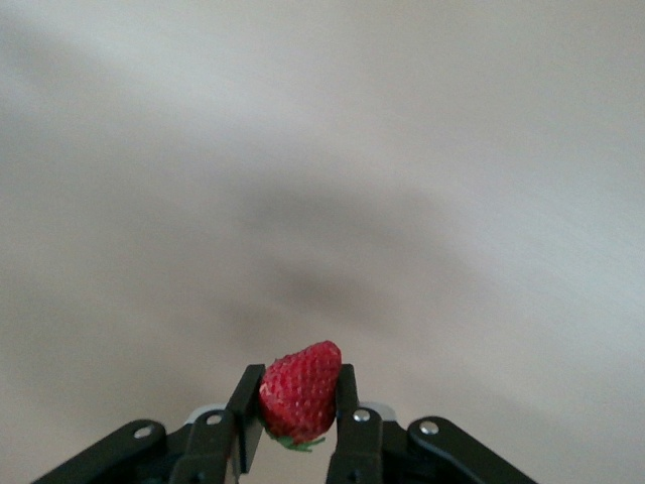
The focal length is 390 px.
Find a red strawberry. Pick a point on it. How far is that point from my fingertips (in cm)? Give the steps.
Where the fingertips would meet: pixel (299, 385), depth ≈ 16.4 cm
Red strawberry: pixel (298, 383), depth ≈ 13.4 cm
Forward = object depth - fingertip depth = 13.4 - 16.4 = -3.0 cm
Right of the fingertips ≈ 0.2 cm
Down from the fingertips ≈ -1.1 cm
Straight-line distance = sqrt(forward^2 + right^2 + down^2) = sqrt((-3.0)^2 + 0.2^2 + (-1.1)^2) = 3.2 cm
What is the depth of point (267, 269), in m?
0.27
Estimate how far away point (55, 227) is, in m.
0.32
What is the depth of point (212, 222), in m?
0.28
